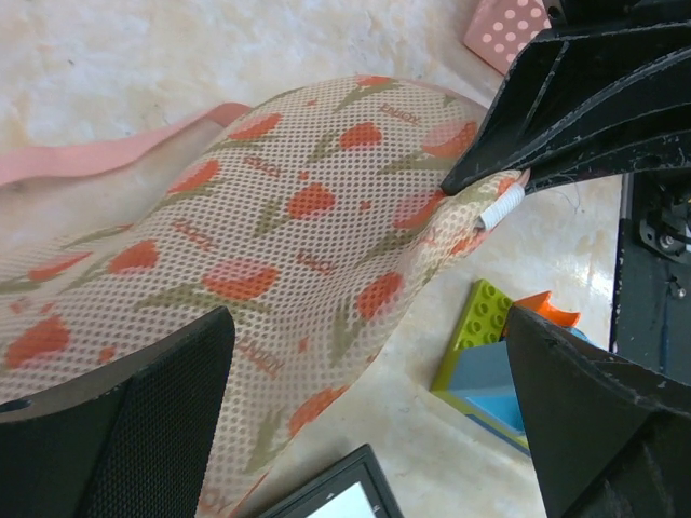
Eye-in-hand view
Q1. The surface at (574,275) or the surface at (442,163), which one's closer?
A1. The surface at (442,163)

Q2. Which is closer to where the photo was taken from, the surface at (40,122) or the surface at (165,449)?
A2. The surface at (165,449)

Q3. Is the surface at (310,230) at less than 300 mm from the camera? Yes or no?
A3. Yes

Q4. Which is at a greater distance from the camera, the surface at (385,273) or the surface at (126,234)?
A4. The surface at (126,234)

Q5. what is distance between the surface at (385,273) and the surface at (165,449)
A5. 99 mm

Q6. If you measured straight from the surface at (574,275) to the surface at (310,230) with a ruler, what would you get?
A6. 296 mm

